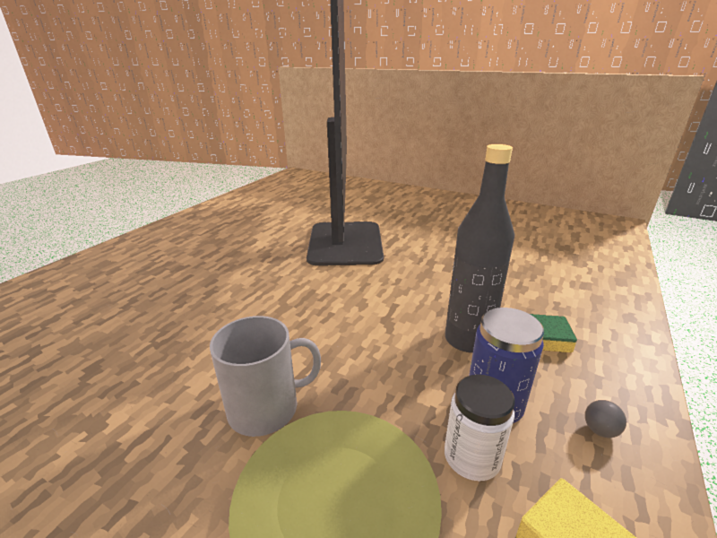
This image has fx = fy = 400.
> In three-dimensional space, how far apart are pixel (592, 257) and the jar at (479, 427)?
Estimated: 65.2cm.
> Distance from camera: which is greater, the ball at (605, 419) or the jar at (479, 427)?
I think the ball.
> depth of the bottle at (481, 254)
Somewhere near 53.0cm.
> From the camera's point of view, which is nearer: pixel (702, 319) or the mug at (262, 383)?
The mug at (262, 383) is closer to the camera.
> Can you tell me which is farther away, pixel (562, 122) or pixel (500, 310)?
Pixel (562, 122) is deeper.
> Determine whether pixel (443, 79) is located at a distance greater than 70cm from the camera. Answer yes or no.
Yes.
> What's the z-distance of pixel (488, 186) from the camera?
Approximately 51.0cm.
